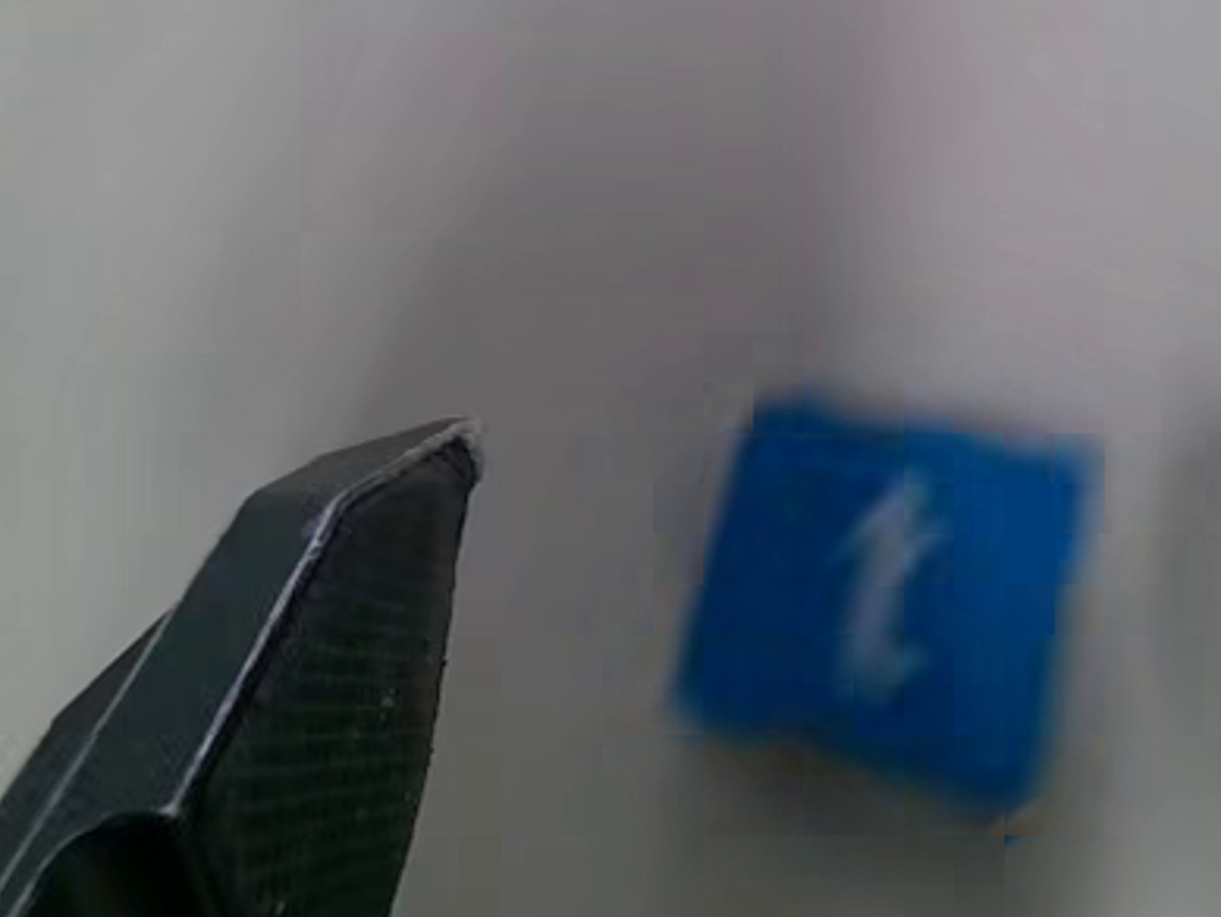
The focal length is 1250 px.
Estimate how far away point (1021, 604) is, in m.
0.107
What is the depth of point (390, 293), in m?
0.130
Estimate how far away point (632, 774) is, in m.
0.105
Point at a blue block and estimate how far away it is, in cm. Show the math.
Position in the image: (874, 620)
Edge pixels: (710, 564), (1058, 630)
Span in pixels = sqrt((1058 - 710)**2 + (630 - 564)**2) = 354 px
Physical span ~ 3.1 cm
Distance = focal length * physical span / span in pixels = 1250 * 3.1 / 354 = 10.9 cm
